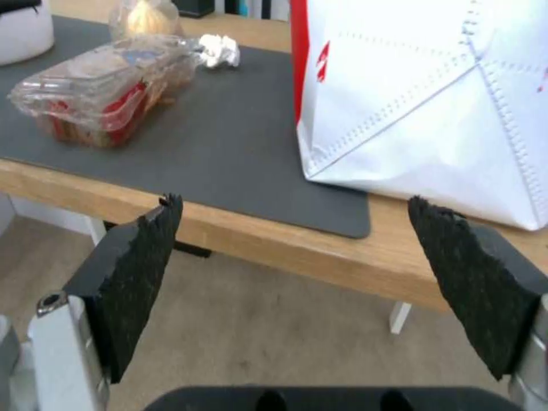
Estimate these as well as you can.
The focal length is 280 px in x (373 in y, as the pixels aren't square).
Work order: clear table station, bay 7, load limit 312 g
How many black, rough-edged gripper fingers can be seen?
Two fingers

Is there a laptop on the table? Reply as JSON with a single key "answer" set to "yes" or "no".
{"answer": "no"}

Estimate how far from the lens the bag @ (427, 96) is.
~19.7 centimetres

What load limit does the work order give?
The work order gives a load limit of 312 g.

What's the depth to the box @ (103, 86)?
~27.3 centimetres

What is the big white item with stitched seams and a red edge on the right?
It is a bag.

